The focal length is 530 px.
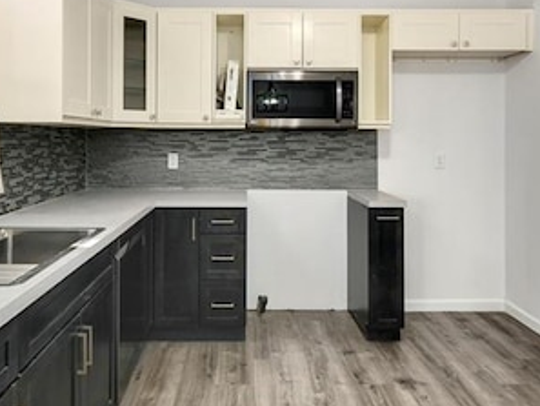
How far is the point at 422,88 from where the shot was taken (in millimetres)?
3987

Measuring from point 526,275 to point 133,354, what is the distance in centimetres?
270

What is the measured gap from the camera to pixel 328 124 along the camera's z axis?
3539mm

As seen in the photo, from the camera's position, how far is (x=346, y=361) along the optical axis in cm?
313

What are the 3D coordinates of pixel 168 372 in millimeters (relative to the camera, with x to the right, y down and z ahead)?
(-556, 902, 2921)

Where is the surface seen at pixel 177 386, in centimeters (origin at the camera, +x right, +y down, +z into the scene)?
(-48, 92, 275)

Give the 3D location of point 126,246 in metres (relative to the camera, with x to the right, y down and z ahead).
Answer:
(-0.69, 0.20, 2.53)

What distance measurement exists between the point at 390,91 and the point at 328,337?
1666mm

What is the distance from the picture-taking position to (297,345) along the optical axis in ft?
11.0

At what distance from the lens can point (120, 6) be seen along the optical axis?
10.4ft

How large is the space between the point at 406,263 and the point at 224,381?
183 centimetres

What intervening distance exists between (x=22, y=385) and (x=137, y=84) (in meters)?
2.41

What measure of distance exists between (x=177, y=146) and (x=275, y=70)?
0.97 m

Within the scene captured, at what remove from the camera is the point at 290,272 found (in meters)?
4.02

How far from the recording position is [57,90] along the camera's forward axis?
2249mm

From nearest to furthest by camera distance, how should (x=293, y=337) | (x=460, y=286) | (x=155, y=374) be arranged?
1. (x=155, y=374)
2. (x=293, y=337)
3. (x=460, y=286)

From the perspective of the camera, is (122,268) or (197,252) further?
(197,252)

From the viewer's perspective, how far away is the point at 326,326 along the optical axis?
3.70 m

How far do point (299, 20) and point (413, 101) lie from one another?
1.11 metres

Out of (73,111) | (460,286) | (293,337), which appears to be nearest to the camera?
(73,111)

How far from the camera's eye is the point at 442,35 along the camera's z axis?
3.61 metres

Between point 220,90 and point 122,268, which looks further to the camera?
point 220,90

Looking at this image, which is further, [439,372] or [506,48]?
[506,48]
